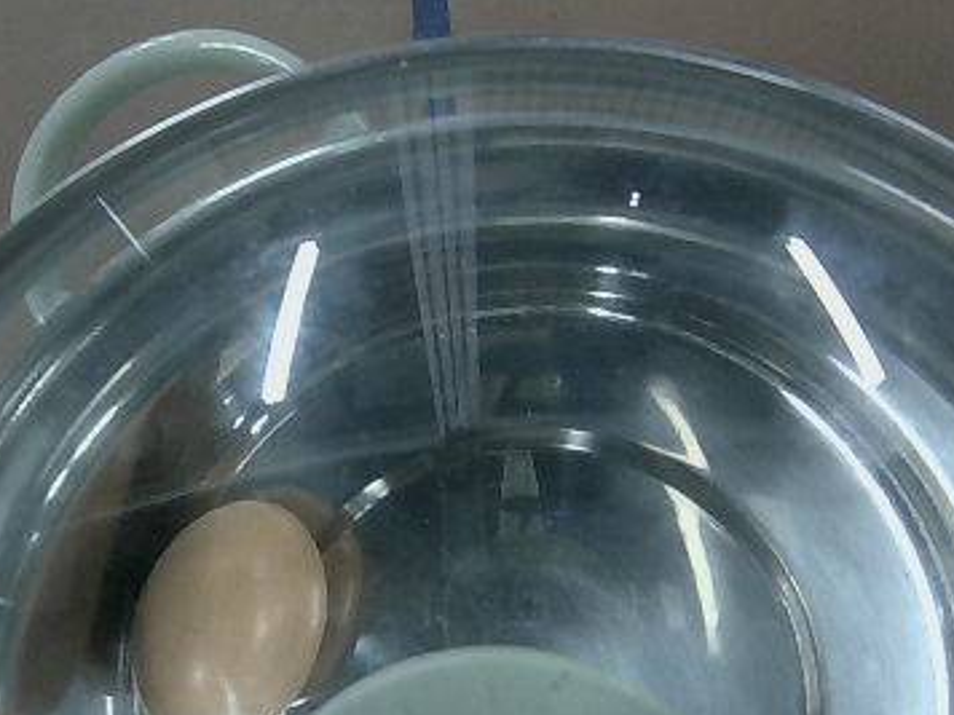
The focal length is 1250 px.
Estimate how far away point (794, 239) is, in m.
0.212
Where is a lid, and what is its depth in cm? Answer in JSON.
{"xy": [649, 365], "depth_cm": 25.2}
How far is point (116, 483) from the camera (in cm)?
24.5
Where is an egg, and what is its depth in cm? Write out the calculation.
Position in the image: (229, 633)
Edge pixels: (135, 625), (325, 625)
Size in the image = 325 - 135 = 190 px
Physical size ≈ 4.3 cm
Depth = focal length · physical size / size in the image = 1250 · 4.3 / 190 = 28.3 cm
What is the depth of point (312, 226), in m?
0.221
